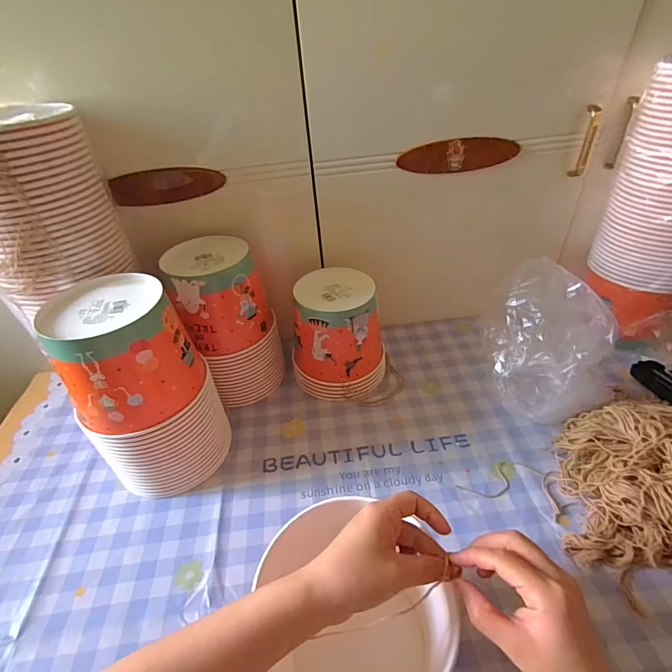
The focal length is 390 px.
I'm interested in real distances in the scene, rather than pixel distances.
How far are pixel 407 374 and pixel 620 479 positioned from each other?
0.332 meters

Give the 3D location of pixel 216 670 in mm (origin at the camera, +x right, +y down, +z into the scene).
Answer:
(-75, 210, 242)

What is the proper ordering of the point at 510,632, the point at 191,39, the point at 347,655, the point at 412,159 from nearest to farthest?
1. the point at 510,632
2. the point at 347,655
3. the point at 412,159
4. the point at 191,39

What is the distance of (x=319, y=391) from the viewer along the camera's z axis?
65.2 centimetres

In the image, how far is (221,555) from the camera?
1.541ft

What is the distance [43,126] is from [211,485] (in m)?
0.480

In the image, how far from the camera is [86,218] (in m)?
0.481

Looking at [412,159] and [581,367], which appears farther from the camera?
[412,159]

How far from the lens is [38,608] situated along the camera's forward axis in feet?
1.436

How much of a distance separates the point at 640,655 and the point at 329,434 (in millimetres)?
411

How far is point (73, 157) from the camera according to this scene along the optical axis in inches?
17.84

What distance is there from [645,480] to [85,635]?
65.8cm

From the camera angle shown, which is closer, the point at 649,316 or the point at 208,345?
the point at 208,345

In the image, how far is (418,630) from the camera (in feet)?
1.284

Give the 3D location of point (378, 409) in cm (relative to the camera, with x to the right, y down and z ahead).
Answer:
(7.0, 12.2, 63.4)

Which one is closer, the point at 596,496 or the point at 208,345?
the point at 596,496

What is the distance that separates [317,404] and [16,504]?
0.449 metres

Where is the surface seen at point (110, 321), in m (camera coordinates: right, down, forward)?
(-0.246, -0.016, 0.419)

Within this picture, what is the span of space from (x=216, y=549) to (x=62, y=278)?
388 mm

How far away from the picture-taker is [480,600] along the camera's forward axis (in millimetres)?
272

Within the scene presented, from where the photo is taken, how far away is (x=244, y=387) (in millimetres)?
641

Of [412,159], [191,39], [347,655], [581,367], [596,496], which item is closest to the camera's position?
[347,655]

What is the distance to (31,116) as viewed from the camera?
1.353 feet
